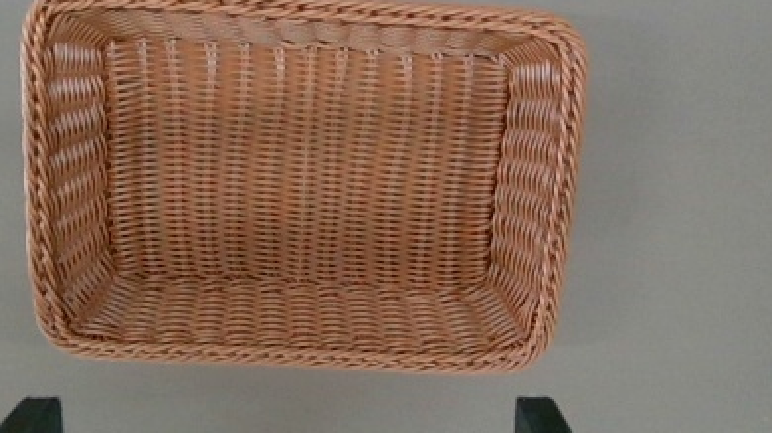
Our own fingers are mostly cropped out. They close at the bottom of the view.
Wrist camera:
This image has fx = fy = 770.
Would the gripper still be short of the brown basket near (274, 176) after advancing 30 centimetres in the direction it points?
yep
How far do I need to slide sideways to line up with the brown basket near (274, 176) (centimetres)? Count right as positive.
-3.5
